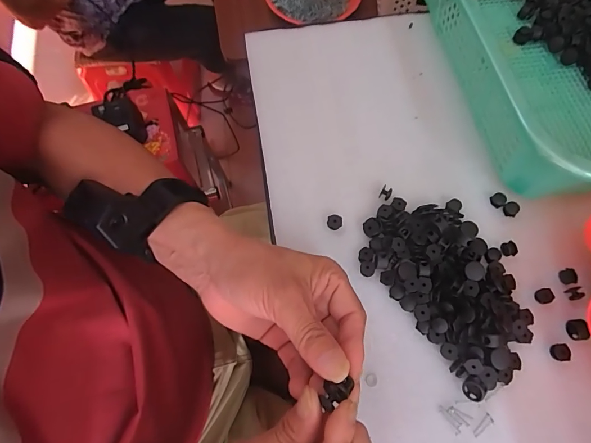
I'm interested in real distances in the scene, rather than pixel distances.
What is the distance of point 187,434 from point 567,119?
1.671ft

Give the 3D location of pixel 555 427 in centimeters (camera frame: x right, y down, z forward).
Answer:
(20.2, 16.1, 25.7)

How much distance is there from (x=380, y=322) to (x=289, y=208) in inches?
5.28

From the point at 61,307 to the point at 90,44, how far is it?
94.6 cm

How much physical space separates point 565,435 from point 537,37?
413 mm

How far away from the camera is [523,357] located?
27.5 cm

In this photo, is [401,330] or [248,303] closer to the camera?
[248,303]

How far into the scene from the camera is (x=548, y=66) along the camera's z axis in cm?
38.4

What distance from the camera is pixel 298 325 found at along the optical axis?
22.2 centimetres

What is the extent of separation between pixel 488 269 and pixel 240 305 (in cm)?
21.4

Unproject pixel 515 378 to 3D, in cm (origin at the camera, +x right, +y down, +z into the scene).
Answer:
(17.9, 12.7, 27.1)

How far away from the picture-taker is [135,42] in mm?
975

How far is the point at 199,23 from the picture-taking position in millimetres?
934

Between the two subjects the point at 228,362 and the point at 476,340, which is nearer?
the point at 476,340

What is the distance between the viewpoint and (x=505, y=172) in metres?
0.32

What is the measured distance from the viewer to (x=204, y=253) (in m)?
0.26

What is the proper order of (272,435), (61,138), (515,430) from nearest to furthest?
(272,435) < (515,430) < (61,138)

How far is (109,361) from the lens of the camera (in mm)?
294

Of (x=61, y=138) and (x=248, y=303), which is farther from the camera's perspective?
(x=61, y=138)

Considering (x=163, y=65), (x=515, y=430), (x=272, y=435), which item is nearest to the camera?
(x=272, y=435)

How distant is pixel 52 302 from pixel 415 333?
0.891 ft

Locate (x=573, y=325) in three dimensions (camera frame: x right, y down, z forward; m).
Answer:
(0.233, 0.088, 0.275)

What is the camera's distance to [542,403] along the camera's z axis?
0.26 metres
